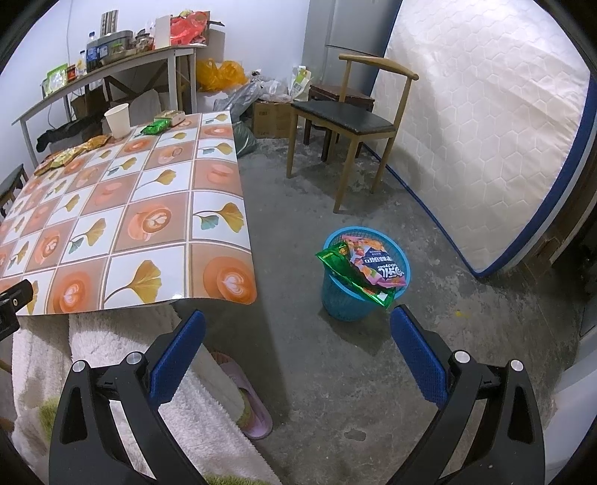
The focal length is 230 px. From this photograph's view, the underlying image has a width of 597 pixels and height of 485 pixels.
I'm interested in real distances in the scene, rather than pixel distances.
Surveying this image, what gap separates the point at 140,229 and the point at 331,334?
59.5cm

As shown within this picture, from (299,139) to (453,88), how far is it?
1.13 metres

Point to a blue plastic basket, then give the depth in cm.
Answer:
(343, 306), 60.7 cm

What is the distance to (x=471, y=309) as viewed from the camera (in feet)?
2.44

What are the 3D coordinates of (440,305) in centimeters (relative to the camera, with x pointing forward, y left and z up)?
(75.2, -57.1, -23.3)

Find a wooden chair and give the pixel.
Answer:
[354, 118]

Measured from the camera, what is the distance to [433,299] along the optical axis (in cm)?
77.0

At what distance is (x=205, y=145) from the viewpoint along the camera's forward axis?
0.39m

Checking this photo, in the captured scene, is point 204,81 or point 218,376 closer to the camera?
point 218,376

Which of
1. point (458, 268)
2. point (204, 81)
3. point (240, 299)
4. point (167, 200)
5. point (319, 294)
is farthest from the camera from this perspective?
point (204, 81)

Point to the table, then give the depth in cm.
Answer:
(122, 223), 23.2 cm

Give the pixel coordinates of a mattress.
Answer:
(485, 131)

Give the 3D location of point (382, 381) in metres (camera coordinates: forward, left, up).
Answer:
(0.561, -0.257, -0.403)

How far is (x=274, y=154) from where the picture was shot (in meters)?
1.37

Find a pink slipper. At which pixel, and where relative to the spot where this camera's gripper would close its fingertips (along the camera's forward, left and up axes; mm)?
[259, 426], offset (303, 91, -407)

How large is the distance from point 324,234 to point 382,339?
0.48 meters

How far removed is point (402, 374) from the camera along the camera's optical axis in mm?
575

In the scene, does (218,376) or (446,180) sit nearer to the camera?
(218,376)

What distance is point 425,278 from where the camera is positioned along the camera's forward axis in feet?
2.74

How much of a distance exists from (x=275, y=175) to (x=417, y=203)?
0.83 meters

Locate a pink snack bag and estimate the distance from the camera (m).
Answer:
(376, 266), 0.526 m

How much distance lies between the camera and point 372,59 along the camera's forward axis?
0.80m

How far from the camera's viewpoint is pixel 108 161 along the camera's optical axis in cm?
34.6
